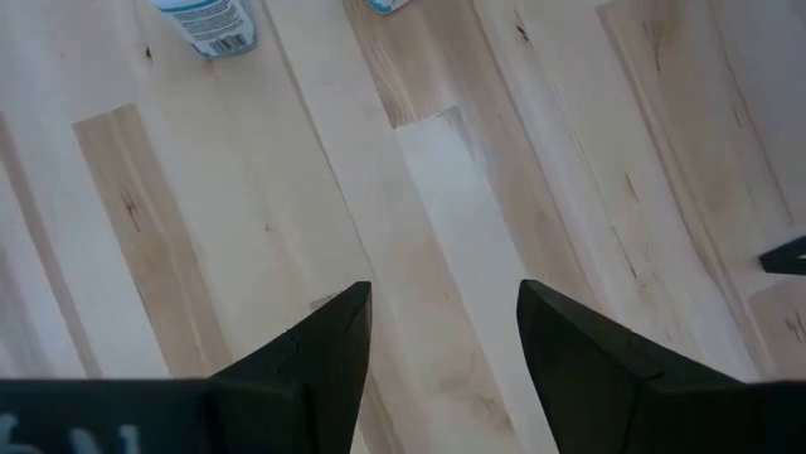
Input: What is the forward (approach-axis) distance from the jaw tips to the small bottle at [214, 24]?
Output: 14.1 cm
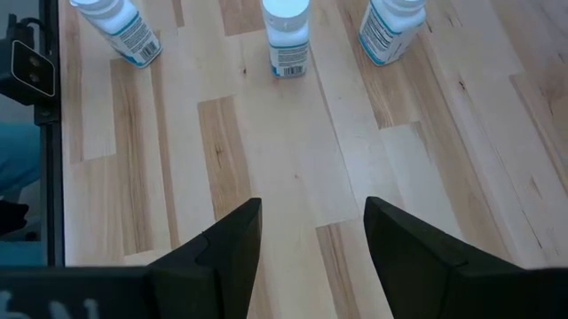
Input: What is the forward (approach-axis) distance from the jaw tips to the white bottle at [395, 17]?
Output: 18.5 cm
